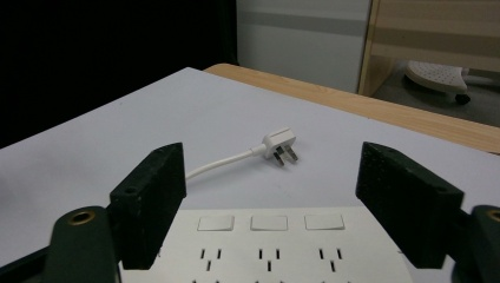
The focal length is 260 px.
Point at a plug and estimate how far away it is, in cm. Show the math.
Location: (278, 140)
Endpoints: (278, 131), (282, 166)
Size in the image = √((282 − 278)² + (166 − 131)²) = 35 px
Actual size ≈ 4.1 cm
Distance = focal length × actual size / size in the image = 260 × 4.1 / 35 = 30.5 cm
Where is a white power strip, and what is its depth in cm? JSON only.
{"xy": [294, 244], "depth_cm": 19.1}
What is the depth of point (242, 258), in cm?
18.6
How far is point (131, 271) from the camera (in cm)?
18.6
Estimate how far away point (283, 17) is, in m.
1.388
